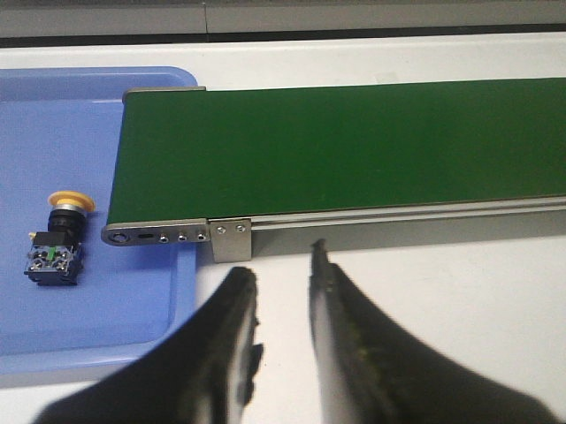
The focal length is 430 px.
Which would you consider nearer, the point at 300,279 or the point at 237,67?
the point at 300,279

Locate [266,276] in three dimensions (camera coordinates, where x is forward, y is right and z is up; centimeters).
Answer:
(39.1, -1.5, -7.6)

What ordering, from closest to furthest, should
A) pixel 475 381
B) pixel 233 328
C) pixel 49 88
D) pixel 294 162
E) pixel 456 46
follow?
pixel 475 381 → pixel 233 328 → pixel 294 162 → pixel 49 88 → pixel 456 46

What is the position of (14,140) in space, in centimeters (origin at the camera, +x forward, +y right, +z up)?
(46.0, -28.3, 5.4)

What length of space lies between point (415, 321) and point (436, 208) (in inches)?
3.95

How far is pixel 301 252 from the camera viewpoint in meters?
0.407

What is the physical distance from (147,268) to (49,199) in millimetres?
106

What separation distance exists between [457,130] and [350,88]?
11.0 cm

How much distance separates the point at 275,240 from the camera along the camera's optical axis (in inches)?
16.16

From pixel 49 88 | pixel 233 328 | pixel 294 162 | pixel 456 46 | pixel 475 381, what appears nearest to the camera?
pixel 475 381

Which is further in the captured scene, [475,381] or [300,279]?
[300,279]

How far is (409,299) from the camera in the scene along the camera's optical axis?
1.272 ft

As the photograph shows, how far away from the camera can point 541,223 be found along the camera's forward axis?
43.8cm

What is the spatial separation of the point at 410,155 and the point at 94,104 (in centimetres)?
35.2

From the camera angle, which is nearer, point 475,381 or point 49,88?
point 475,381

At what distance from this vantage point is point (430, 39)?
612 mm

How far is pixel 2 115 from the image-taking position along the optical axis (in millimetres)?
481

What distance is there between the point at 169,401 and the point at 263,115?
364 mm

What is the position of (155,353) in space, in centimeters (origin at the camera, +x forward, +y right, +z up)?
(7.3, -2.2, -2.7)

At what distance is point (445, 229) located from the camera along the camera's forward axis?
1.407 ft

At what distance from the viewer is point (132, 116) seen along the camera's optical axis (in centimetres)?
39.8

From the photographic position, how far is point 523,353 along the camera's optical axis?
14.37 inches
